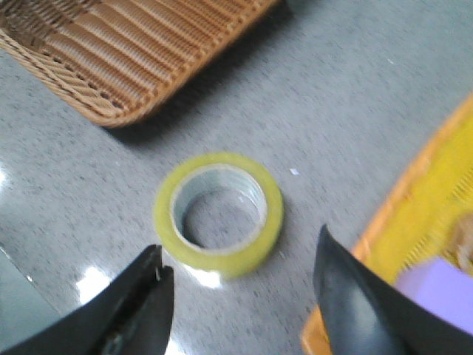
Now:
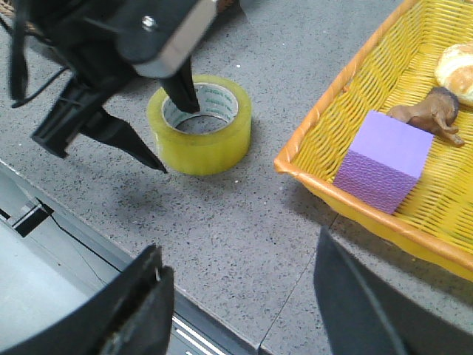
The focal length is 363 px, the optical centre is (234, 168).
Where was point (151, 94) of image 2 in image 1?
[166, 148]
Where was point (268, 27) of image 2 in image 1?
[318, 49]
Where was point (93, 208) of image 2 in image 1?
hidden
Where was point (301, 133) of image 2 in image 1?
hidden
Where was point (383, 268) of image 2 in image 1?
out of view
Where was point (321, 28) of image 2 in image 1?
[387, 55]
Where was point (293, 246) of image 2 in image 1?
out of view
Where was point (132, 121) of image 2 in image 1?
[141, 190]
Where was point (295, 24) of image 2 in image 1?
[353, 45]
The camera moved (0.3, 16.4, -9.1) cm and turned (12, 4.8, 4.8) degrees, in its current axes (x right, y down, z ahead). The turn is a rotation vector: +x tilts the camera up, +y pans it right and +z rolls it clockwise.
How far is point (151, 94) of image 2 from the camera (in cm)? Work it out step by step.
Same point in image 1: (166, 148)
Lens distortion: small
With the camera's turn undone = (166, 148) rotated by (-12, -4.8, -4.8) degrees = (135, 232)
Parallax in y = 232 - 94 = 138 px
Pixels from centre = 232 - 168 = 64 px
Depth = (focal length · move down - pixels from centre · move ahead) / parallax = (363 · 16.4 - 64 · (-9.1)) / 138 = (5953.2 - (-582.4)) / 138 = 6535.6 / 138 = 47.4 cm
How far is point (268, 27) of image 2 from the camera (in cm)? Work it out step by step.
Same point in image 1: (318, 49)
Lens distortion: small
With the camera's turn undone = (318, 49) rotated by (-12, -4.8, -4.8) degrees = (277, 125)
Parallax in y = 125 - 27 = 98 px
Pixels from centre = 125 - 168 = -43 px
Depth = (focal length · move down - pixels from centre · move ahead) / parallax = (363 · 16.4 - (-43) · (-9.1)) / 98 = (5953.2 - 391.3) / 98 = 5561.9 / 98 = 56.8 cm
